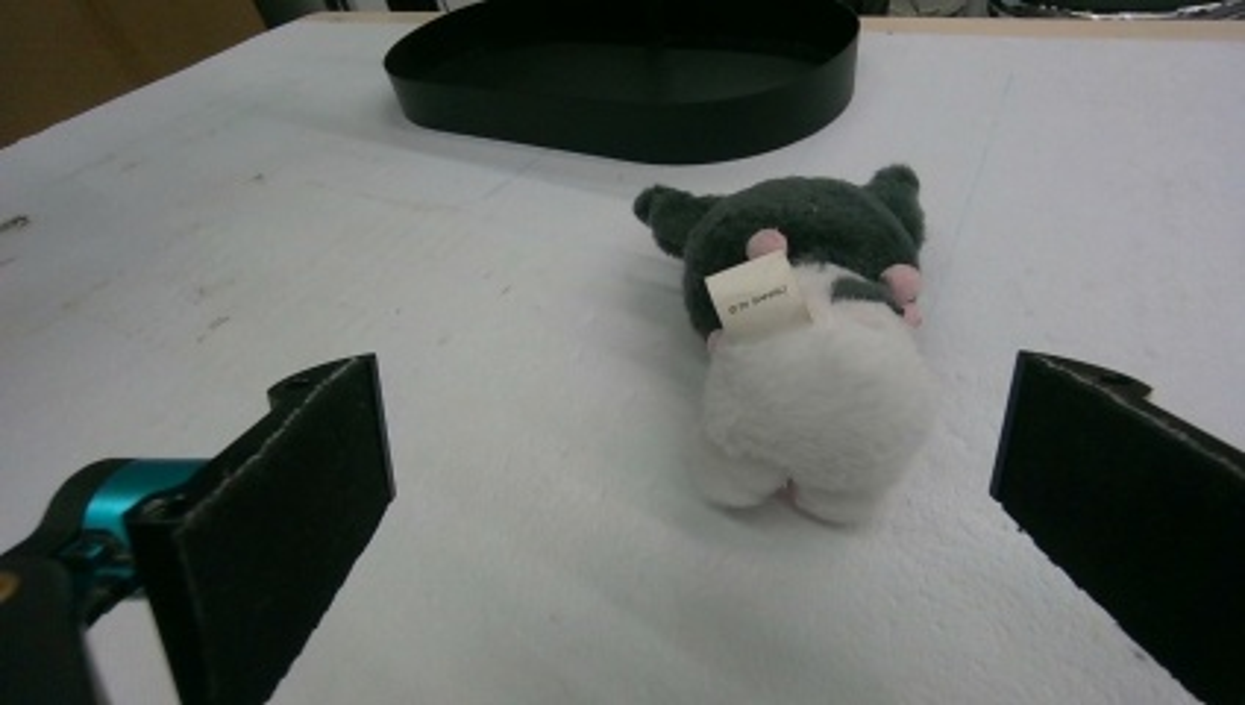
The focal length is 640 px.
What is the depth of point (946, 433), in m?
0.171
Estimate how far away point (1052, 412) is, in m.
0.082
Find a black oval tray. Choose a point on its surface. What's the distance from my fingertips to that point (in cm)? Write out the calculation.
Where the fingertips would meet: pixel (671, 401), depth: about 11.2 cm
Black oval tray: pixel (618, 133), depth: about 30.2 cm
Ahead = object depth - fingertip depth = 30.2 - 11.2 = 19.0 cm
Right of the fingertips: about -1.0 cm
Down from the fingertips: about -11.3 cm
Straight-line distance = sqrt(ahead^2 + right^2 + down^2) = sqrt(19.0^2 + (-1.0)^2 + (-11.3)^2) = 22.1 cm
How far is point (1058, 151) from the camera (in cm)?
26.0
